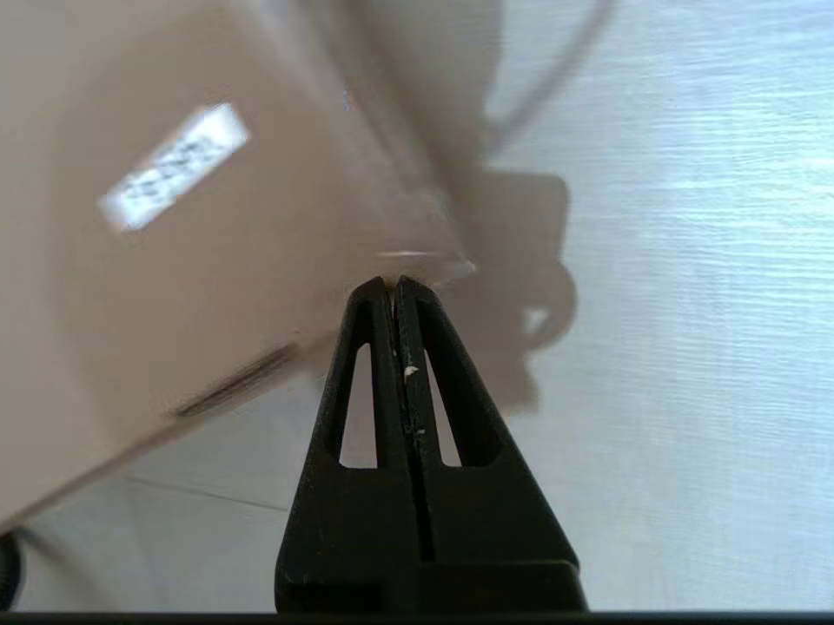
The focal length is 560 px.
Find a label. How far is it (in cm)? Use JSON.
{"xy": [175, 165], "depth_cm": 21.5}
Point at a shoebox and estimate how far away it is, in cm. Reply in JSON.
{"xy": [5, 259], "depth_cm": 26.7}
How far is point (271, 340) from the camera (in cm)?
23.1
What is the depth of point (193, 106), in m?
0.203
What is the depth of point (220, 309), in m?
0.235
